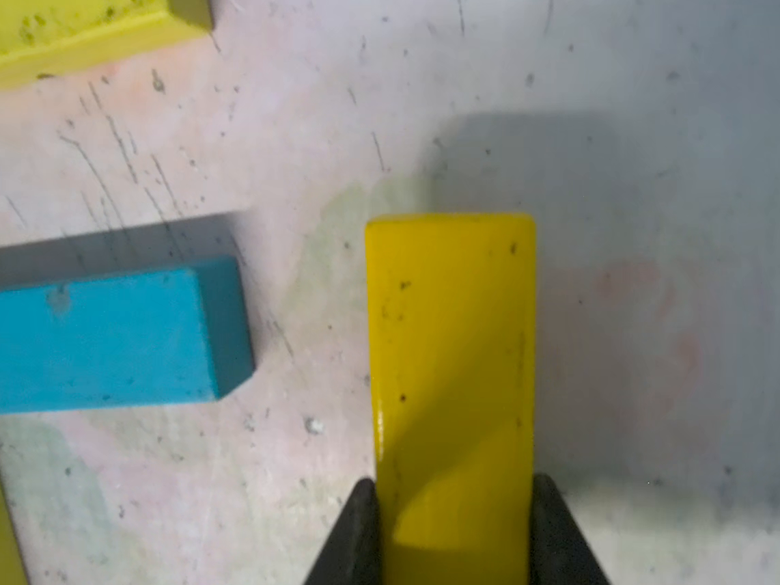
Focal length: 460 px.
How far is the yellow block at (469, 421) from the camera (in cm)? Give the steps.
Real size ≈ 2.8 cm
Edge pixels: (374, 421), (533, 421)
Size in the image = 533 - 374 = 159 px
Depth = focal length × real size / size in the image = 460 × 2.8 / 159 = 8.1 cm
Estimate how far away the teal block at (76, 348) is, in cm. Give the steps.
Real size ≈ 2.9 cm
Edge pixels: (67, 281), (85, 408)
Size in the image = √((85 - 67)² + (408 - 281)²) = 128 px
Depth = focal length × real size / size in the image = 460 × 2.9 / 128 = 10.4 cm
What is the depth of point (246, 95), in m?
0.113
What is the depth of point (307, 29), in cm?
10.8
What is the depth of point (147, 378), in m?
0.108
